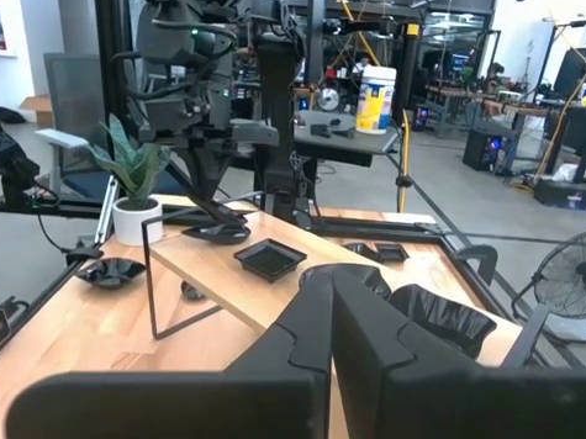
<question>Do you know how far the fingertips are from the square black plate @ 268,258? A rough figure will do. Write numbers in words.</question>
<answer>Three hundred fifty-four millimetres</answer>
